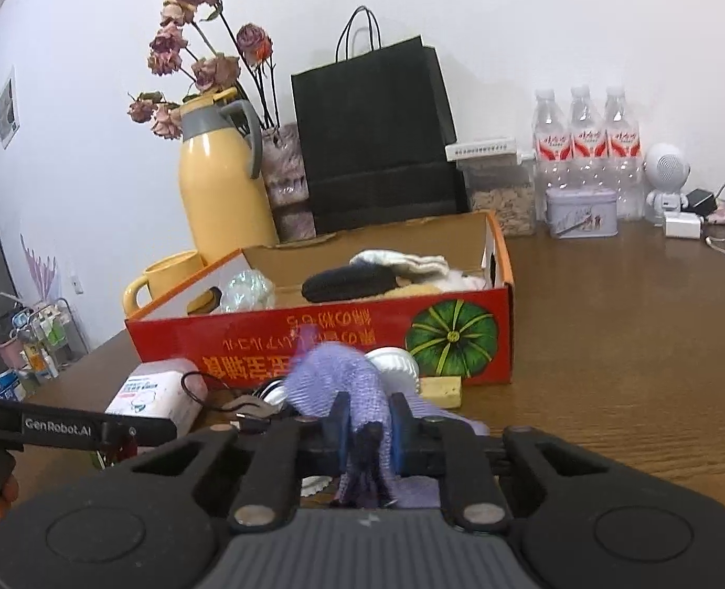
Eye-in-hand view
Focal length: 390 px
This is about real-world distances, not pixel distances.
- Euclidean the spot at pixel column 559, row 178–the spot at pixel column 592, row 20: 30.2 cm
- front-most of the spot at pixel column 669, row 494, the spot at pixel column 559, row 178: The spot at pixel column 669, row 494
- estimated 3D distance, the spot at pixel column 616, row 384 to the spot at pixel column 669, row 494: 19.9 cm
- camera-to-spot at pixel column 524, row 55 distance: 53.0 cm
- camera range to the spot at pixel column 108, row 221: 111.9 cm
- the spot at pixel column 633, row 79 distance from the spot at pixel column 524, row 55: 19.7 cm
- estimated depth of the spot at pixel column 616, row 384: 21.1 cm
